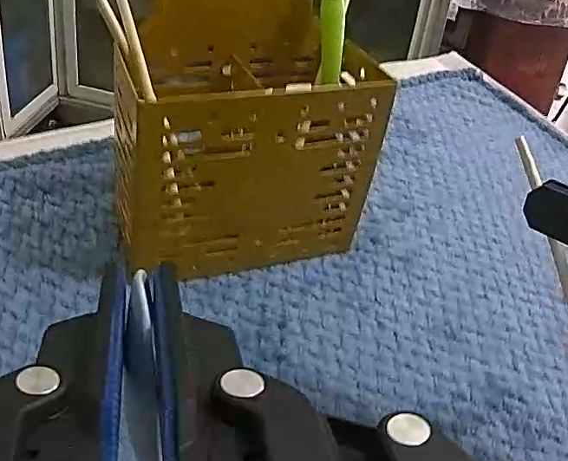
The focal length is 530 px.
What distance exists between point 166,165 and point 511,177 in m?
0.363

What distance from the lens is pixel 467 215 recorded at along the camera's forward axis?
435 millimetres

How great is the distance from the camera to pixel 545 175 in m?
0.505

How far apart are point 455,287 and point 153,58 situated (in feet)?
0.847

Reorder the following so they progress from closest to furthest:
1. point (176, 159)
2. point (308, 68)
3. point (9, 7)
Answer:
point (176, 159) < point (308, 68) < point (9, 7)

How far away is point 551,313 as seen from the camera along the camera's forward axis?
0.367 m

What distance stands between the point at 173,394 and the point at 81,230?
0.945 ft

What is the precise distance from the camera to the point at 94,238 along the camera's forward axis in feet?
1.120

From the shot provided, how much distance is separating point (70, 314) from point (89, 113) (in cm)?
144.6

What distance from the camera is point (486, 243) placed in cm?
41.3

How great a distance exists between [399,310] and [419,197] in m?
0.128

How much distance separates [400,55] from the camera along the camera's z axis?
52.62 inches

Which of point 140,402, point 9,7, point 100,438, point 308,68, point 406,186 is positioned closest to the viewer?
point 100,438

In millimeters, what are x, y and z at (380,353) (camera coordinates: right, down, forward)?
(61, 75, 319)

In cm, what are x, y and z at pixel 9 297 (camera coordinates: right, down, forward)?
(-16.1, 4.5, 29.0)

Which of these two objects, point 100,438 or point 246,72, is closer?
point 100,438

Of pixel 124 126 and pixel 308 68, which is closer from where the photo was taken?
pixel 124 126

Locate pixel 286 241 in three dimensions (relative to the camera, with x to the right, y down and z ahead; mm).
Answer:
(2, 7, 347)

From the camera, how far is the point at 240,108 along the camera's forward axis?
10.25 inches

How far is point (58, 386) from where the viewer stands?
7.5cm

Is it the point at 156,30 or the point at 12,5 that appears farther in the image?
the point at 12,5

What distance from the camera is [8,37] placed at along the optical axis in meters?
1.198

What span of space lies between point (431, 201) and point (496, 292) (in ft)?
0.330
